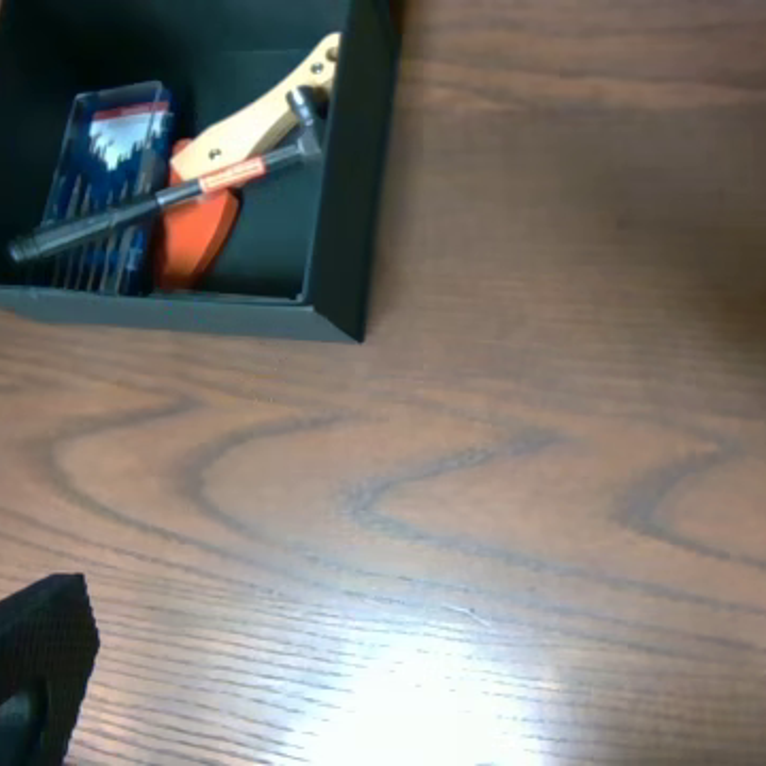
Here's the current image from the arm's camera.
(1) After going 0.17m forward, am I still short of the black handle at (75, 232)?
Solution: Yes.
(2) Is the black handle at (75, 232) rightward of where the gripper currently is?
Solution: No.
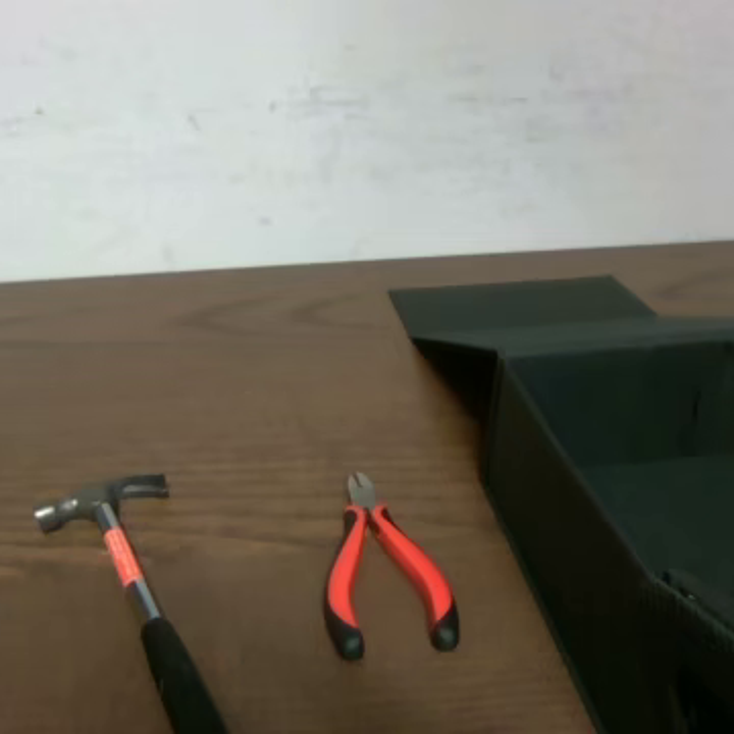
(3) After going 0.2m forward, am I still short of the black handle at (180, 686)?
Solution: No.
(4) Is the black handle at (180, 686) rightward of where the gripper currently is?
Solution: No.
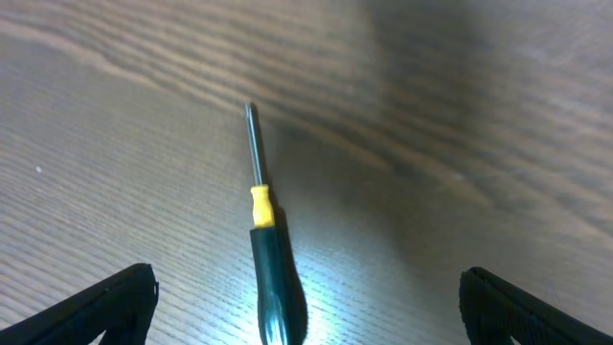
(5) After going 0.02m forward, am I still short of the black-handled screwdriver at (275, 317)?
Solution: Yes.
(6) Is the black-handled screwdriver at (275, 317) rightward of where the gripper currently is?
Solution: No.
